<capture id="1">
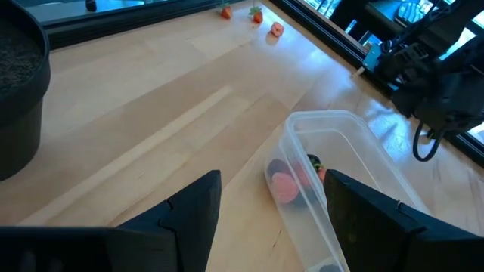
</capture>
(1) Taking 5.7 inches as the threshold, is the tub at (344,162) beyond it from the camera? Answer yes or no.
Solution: Yes.
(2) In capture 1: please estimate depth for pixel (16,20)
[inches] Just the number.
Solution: 6.7
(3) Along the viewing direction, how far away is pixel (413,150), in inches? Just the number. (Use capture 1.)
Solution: 19.2
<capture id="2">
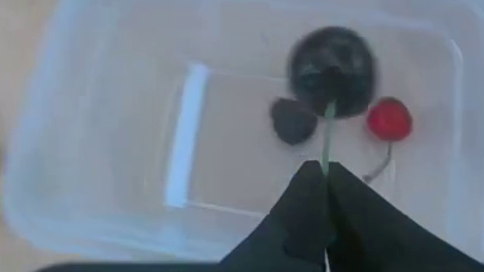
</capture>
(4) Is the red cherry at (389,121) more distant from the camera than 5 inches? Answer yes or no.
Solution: Yes.
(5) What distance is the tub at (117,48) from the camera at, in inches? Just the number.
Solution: 9.5
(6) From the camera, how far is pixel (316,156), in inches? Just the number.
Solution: 8.4
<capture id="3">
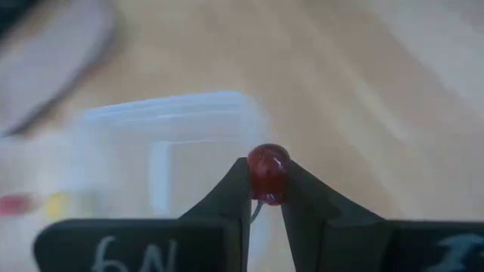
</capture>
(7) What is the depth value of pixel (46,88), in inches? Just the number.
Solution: 13.8
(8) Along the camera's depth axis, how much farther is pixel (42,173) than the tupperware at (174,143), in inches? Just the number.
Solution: 2.3
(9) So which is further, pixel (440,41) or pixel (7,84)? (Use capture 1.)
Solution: pixel (440,41)
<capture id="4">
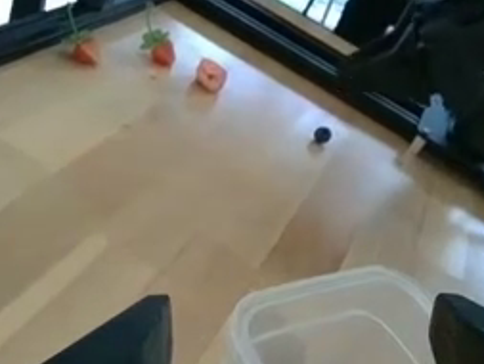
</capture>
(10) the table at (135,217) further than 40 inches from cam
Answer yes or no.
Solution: No.
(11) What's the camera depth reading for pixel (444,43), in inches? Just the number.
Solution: 17.3
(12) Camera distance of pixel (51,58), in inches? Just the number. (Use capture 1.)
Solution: 10.5
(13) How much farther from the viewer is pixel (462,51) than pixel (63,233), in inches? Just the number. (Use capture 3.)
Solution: 6.7
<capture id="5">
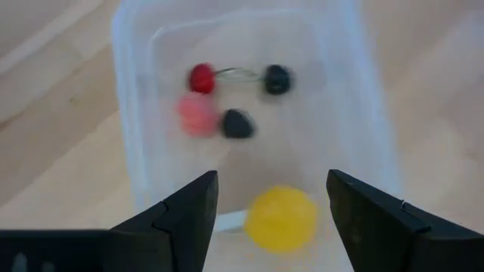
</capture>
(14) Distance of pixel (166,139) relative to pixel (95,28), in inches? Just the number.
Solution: 4.6
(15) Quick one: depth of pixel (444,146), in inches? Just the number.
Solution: 8.5
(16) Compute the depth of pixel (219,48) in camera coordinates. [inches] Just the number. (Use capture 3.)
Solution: 11.0
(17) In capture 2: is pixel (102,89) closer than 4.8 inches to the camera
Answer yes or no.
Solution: No.
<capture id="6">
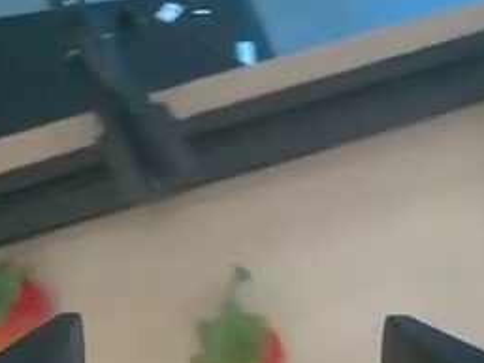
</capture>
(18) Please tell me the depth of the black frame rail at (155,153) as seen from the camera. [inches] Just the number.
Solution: 7.4
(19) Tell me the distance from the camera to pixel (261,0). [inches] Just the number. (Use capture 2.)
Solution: 6.9
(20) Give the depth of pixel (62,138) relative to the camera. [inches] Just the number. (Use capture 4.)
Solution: 17.2
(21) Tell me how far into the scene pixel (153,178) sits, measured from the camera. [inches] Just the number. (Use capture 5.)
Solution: 7.9
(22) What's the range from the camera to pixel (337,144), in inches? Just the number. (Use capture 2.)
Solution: 8.4
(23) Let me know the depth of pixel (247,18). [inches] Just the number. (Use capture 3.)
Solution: 10.8
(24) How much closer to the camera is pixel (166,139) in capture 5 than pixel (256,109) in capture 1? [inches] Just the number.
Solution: 6.2
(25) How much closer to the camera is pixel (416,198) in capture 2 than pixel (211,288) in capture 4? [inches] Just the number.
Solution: 7.2
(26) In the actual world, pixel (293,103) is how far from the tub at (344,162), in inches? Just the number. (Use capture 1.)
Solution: 5.6
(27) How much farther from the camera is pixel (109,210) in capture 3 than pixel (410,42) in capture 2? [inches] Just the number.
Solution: 2.8
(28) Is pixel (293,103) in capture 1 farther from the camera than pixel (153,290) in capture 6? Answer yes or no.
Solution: Yes.
